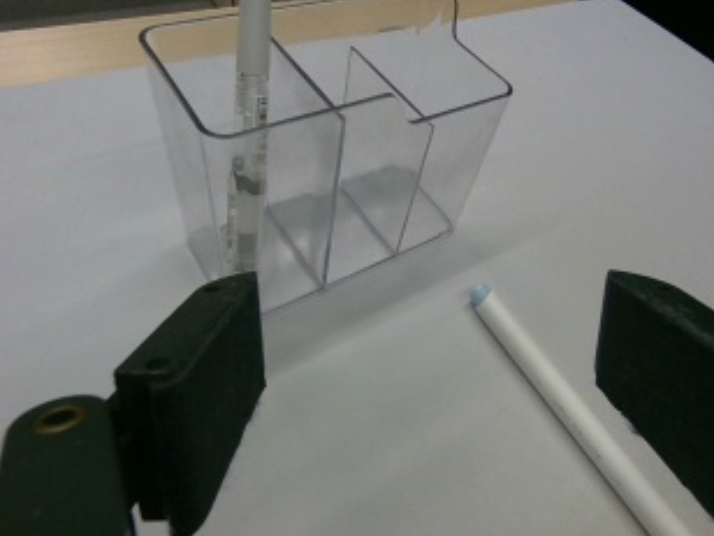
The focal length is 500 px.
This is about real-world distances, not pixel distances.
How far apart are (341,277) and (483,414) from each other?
8.8cm

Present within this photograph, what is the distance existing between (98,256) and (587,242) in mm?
250

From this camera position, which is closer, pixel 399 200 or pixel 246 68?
pixel 246 68

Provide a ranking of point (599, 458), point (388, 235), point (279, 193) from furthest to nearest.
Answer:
point (388, 235), point (599, 458), point (279, 193)

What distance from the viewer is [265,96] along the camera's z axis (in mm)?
185

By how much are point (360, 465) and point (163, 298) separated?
111 mm

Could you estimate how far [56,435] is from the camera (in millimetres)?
63

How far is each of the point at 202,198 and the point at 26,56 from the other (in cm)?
26.5

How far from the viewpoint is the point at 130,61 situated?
0.361m

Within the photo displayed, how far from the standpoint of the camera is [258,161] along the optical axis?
0.152 m

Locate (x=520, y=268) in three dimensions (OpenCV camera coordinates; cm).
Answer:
(8.6, 0.0, 25.9)

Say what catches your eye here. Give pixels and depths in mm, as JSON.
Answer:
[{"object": "container", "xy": [365, 138], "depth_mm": 169}]

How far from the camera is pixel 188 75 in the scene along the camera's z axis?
7.13 inches

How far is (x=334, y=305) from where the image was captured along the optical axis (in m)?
0.233

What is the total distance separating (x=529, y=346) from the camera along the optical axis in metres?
0.216

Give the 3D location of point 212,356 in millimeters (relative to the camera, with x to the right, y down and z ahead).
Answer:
(-21, 13, 76)

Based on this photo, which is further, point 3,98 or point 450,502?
point 3,98

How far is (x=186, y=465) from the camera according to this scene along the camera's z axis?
70 mm
